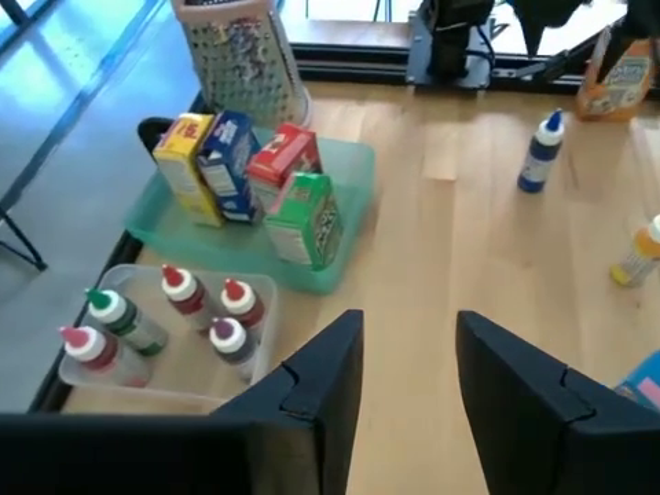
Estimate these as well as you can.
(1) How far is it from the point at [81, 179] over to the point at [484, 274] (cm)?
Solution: 184.7 cm
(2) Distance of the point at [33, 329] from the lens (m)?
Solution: 1.511 m
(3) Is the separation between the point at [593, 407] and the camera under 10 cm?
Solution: yep
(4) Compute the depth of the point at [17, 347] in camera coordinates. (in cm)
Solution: 148.0 cm
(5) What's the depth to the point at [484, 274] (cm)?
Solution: 50.0 cm
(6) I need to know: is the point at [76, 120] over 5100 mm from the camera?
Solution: nope
